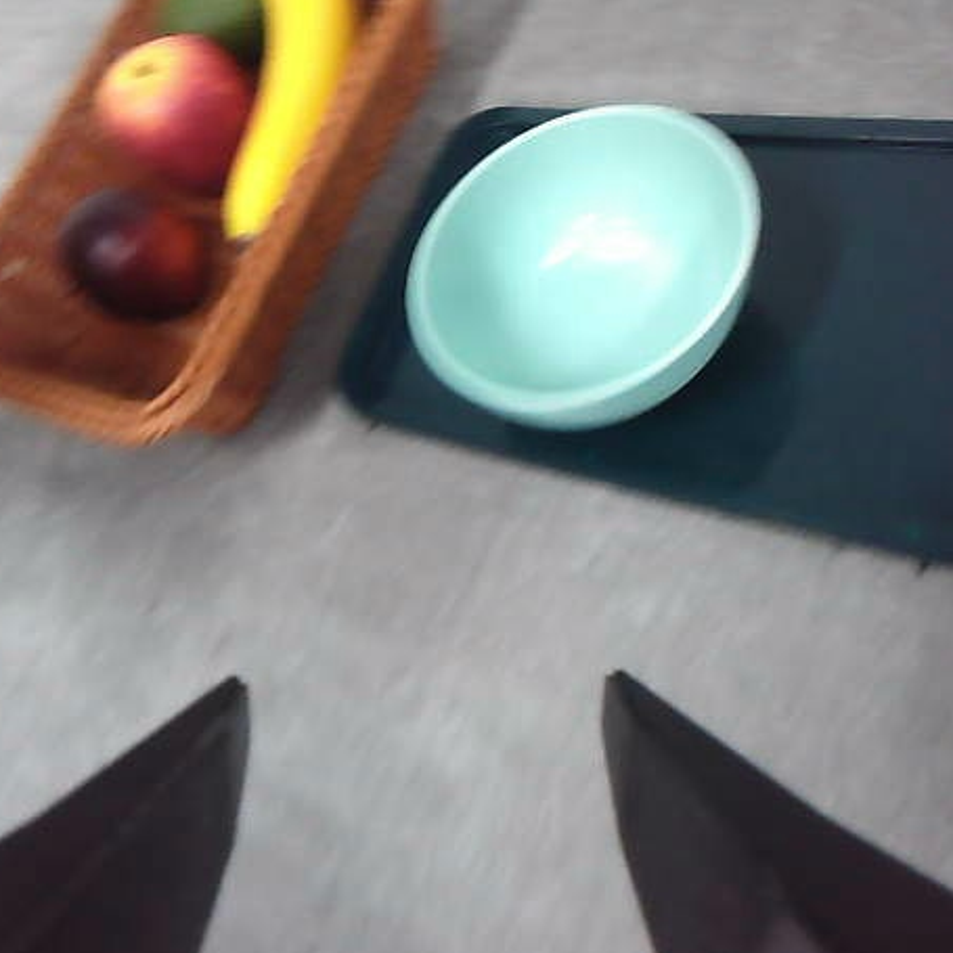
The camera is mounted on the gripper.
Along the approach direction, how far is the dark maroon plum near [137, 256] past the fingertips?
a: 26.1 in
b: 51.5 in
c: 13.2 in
c
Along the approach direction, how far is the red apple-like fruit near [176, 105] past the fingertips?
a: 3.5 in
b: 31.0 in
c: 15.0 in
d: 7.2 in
c
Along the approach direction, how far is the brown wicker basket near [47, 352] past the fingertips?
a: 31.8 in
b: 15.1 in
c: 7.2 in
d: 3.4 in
b
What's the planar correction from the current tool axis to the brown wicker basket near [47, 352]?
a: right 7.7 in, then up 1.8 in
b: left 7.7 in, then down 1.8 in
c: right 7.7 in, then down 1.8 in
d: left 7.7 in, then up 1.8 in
b
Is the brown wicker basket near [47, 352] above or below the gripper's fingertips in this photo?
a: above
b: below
a
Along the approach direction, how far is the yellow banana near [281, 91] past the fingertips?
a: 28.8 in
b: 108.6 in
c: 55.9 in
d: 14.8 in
d
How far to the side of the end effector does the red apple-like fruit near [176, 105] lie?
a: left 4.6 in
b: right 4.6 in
a
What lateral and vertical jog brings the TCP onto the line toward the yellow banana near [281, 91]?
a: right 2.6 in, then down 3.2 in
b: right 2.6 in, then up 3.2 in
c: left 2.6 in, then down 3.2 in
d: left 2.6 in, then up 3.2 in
d
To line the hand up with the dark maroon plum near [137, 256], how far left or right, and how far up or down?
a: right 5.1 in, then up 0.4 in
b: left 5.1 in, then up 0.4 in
b
